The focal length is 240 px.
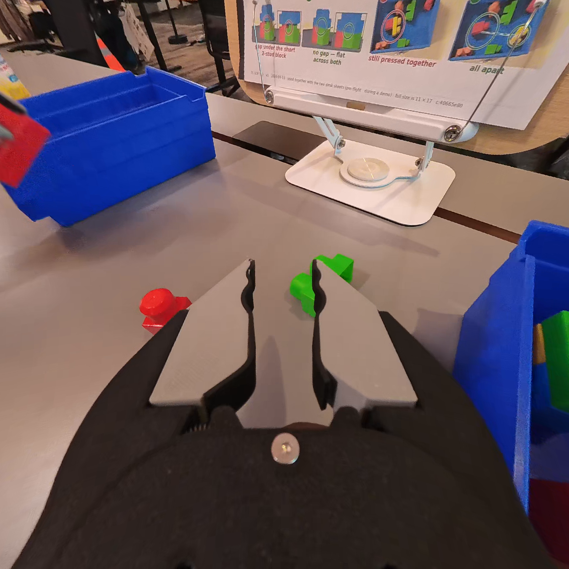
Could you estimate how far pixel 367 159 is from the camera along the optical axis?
38.4 centimetres

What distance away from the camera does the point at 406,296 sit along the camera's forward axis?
0.248 m

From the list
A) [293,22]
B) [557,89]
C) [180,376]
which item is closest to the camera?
[180,376]

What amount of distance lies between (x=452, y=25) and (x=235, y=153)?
349 millimetres

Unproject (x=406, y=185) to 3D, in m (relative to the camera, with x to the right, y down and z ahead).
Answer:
(0.180, -0.146, 0.351)

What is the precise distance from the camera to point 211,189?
0.382 m

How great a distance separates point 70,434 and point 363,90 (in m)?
0.389

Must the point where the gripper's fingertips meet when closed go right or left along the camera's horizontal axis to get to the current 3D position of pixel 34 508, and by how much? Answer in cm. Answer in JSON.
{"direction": "left", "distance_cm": 17.4}

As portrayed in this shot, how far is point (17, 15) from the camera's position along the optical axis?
3559mm

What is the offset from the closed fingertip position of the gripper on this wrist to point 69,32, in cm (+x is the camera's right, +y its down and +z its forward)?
(-143.5, -166.9, 144.2)

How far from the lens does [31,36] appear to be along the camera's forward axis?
12.347 ft

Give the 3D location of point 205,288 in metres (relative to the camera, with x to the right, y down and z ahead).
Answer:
(-0.089, 0.005, 0.269)

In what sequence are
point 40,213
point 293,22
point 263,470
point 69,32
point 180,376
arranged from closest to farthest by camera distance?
1. point 263,470
2. point 180,376
3. point 293,22
4. point 40,213
5. point 69,32

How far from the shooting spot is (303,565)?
0.119ft

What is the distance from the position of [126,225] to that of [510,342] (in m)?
0.422

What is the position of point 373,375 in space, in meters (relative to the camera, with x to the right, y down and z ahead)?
(0.026, 0.026, 0.069)

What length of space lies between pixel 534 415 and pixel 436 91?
0.256 metres

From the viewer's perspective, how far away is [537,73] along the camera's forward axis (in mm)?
163

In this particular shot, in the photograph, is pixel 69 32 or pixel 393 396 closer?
pixel 393 396

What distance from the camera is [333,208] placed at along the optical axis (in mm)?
338

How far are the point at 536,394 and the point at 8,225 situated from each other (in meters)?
0.638

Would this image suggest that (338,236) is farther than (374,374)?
Yes

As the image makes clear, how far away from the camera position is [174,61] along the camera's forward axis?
3769mm

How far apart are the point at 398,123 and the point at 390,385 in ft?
0.768

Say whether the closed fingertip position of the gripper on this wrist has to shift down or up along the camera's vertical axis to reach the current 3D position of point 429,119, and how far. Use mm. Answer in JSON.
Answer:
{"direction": "up", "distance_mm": 124}

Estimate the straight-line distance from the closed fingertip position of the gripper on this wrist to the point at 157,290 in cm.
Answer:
11.7

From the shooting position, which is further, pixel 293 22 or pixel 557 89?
pixel 293 22
